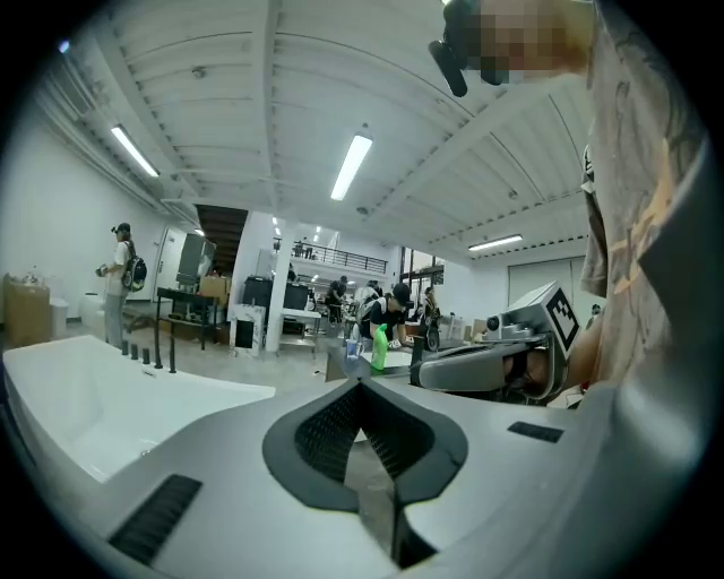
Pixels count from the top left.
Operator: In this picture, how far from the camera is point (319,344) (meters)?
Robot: Approx. 3.356 m
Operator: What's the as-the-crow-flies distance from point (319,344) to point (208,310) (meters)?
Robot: Approx. 2.247 m
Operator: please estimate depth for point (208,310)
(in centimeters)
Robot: Approx. 249.3 cm
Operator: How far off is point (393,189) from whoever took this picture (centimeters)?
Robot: Approx. 250.3 cm
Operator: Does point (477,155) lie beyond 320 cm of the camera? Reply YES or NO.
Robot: NO
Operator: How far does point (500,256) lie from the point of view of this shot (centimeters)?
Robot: Approx. 420.7 cm
